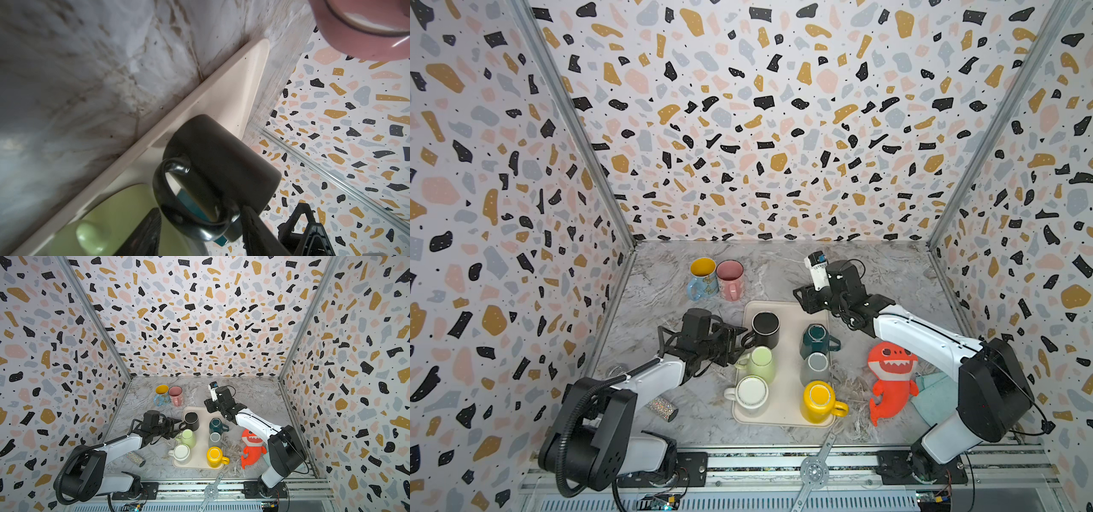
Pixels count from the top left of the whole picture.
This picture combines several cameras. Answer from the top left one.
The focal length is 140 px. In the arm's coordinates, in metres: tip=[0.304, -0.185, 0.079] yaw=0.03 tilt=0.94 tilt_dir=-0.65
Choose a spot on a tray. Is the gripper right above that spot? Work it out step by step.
Tray: at (244, 88)
Where the gripper would land: (201, 217)
Gap right in the image ≈ 0.163 m
Gap up in the image ≈ -0.040 m (measured parallel to the ground, though from here the point appears above the landing spot)
Image right, in the arm's axes = (cos(yaw), sin(yaw)) = (cos(0.03), sin(0.03)) = (1.000, 0.030)
Image up, in the arm's axes = (-sin(yaw), cos(yaw)) = (-0.030, 1.000)
Move = gap right * image right + gap up * image up = 0.163 * (1.000, 0.030) + (-0.040) * (-0.030, 1.000) = (0.164, -0.035) m
Goal = tip + move = (0.304, -0.185) + (0.164, -0.035) = (0.468, -0.220) m
Distance to move = sqrt(0.164^2 + (-0.035)^2) = 0.168 m
Lined up (within 0.02 m)? 0.168 >= 0.02, so no
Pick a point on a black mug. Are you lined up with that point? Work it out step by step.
Black mug: at (221, 159)
Where the gripper would land: (201, 217)
Gap right in the image ≈ 0.043 m
Gap up in the image ≈ -0.007 m (measured parallel to the ground, though from here the point appears above the landing spot)
Image right, in the arm's axes = (cos(yaw), sin(yaw)) = (cos(0.03), sin(0.03)) = (1.000, 0.030)
Image up, in the arm's axes = (-sin(yaw), cos(yaw)) = (-0.030, 1.000)
Move = gap right * image right + gap up * image up = 0.043 * (1.000, 0.030) + (-0.007) * (-0.030, 1.000) = (0.043, -0.006) m
Goal = tip + move = (0.304, -0.185) + (0.043, -0.006) = (0.347, -0.191) m
Distance to move = sqrt(0.043^2 + (-0.006)^2) = 0.043 m
Lined up (within 0.02 m)? 0.043 >= 0.02, so no
